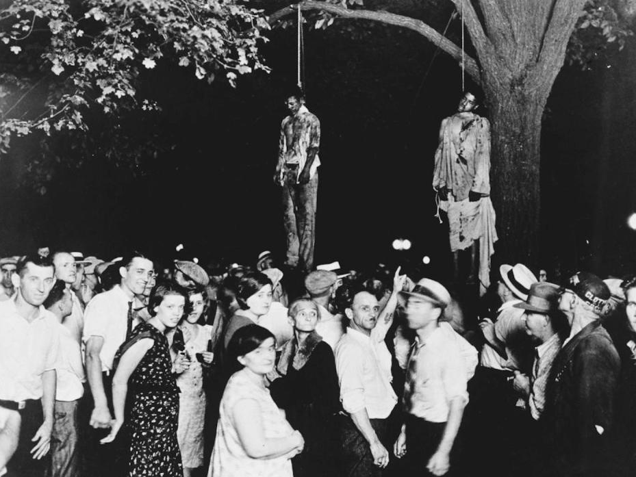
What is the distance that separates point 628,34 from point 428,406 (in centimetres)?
930

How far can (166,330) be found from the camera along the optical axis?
18.1ft

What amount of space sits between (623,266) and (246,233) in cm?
807

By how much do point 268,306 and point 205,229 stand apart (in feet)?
37.5

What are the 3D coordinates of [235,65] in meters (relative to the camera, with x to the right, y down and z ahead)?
(-1.39, -2.94, 12.29)

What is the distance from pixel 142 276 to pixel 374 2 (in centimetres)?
902

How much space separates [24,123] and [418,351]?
6.32 m

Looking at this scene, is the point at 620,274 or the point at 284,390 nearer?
the point at 284,390

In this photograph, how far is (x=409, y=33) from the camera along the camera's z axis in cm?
1513

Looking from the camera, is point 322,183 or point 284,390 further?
point 322,183

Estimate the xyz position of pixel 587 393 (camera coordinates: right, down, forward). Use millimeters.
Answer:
(1746, 1008, 4685)

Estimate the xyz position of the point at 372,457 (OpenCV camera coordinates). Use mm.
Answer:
(385, 1559, 5146)

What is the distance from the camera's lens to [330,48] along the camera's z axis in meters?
14.9

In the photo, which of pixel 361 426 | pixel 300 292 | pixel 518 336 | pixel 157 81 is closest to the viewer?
pixel 361 426

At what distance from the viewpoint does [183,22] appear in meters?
9.02

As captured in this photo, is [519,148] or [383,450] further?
[519,148]

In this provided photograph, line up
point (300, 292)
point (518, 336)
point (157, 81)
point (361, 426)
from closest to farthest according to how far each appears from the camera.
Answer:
1. point (361, 426)
2. point (518, 336)
3. point (300, 292)
4. point (157, 81)

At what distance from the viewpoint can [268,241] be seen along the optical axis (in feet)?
53.1

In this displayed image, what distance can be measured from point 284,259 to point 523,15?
15.1 ft

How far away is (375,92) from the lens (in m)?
15.2

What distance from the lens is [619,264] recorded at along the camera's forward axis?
15.0 metres

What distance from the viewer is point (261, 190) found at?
16.1 metres

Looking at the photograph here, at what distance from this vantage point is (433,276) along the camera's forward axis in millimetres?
10381
